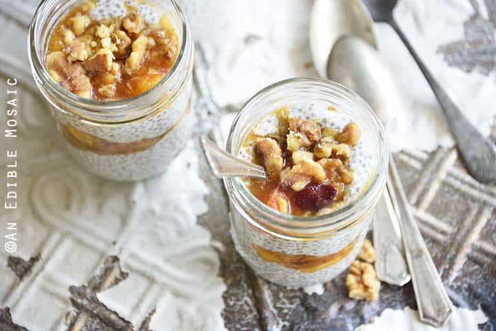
Q: Find the true width of the clear glass jar at x=292, y=233.
A: 0.071 m
Q: how wide is the jar with chia pudding at x=305, y=179, more than 0.05 m? Answer yes or no.
A: yes
Q: For this image, determine the depth of the spoon bowl at x=365, y=76.
A: 0.543 m
